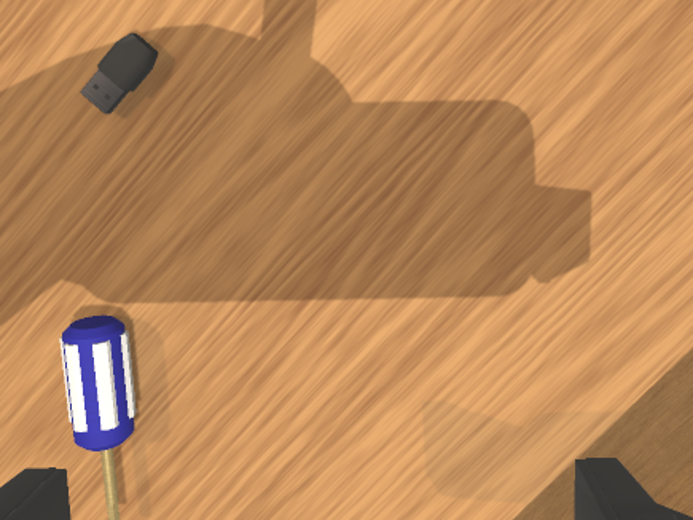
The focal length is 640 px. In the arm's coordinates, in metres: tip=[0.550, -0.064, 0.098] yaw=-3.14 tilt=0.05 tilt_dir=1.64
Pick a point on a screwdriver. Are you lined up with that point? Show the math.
Screwdriver: at (99, 391)
Going straight down, the gripper lands at: (359, 316)
Error right in the image ≈ -0.096 m
Error up in the image ≈ -0.020 m
Image right, in the arm's axes = (cos(yaw), sin(yaw)) = (cos(-3.14), sin(-3.14)) = (-1.000, -0.002)
Image up, in the arm's axes = (-sin(yaw), cos(yaw)) = (0.002, -1.000)
Move = error right × image right + error up × image up = -0.096 × (-1.000, -0.002) + (-0.020) × (0.002, -1.000) = (0.096, 0.020) m
Target = tip + move = (0.550, -0.064) + (0.096, 0.020) = (0.646, -0.044) m
Distance to move = √(0.096² + 0.020²) = 0.098 m
Lined up (within 0.02 m)? 0.098 ≥ 0.02, so no
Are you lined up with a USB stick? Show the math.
USB stick: at (120, 72)
Going straight down, the gripper lands at: (359, 316)
Error right in the image ≈ -0.083 m
Error up in the image ≈ 0.097 m
Image right, in the arm's axes = (cos(yaw), sin(yaw)) = (cos(-3.14), sin(-3.14)) = (-1.000, -0.002)
Image up, in the arm's axes = (-sin(yaw), cos(yaw)) = (0.002, -1.000)
Move = error right × image right + error up × image up = -0.083 × (-1.000, -0.002) + 0.097 × (0.002, -1.000) = (0.083, -0.097) m
Target = tip + move = (0.550, -0.064) + (0.083, -0.097) = (0.633, -0.161) m
Distance to move = √(0.083² + (-0.097)²) = 0.128 m
Lined up (within 0.02 m)? 0.128 ≥ 0.02, so no
